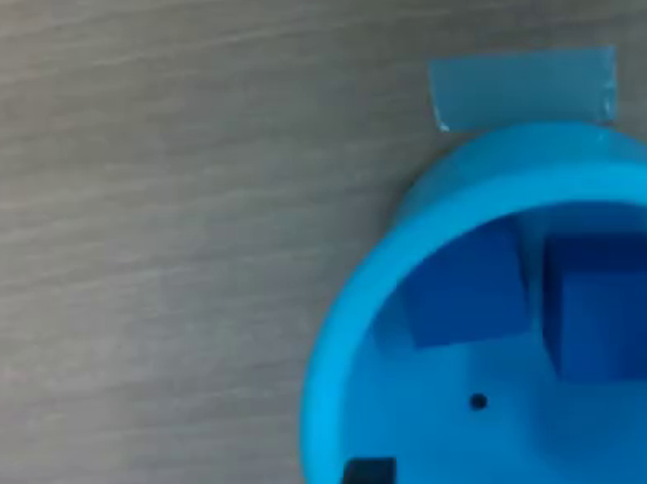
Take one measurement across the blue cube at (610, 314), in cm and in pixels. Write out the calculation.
Actual span ≈ 3.4 cm
Edges: (610, 234), (610, 382)
Span in pixels = 382 - 234 = 148 px
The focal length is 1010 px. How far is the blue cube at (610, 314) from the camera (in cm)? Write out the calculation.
Depth = focal length · actual span / span in pixels = 1010 · 3.4 / 148 = 23.2 cm
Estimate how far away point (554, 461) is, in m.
0.248
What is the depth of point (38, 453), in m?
0.259
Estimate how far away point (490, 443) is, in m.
0.251
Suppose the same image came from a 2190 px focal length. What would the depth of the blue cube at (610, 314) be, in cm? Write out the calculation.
Depth = focal length · actual span / span in pixels = 2190 · 3.4 / 148 = 50.3 cm
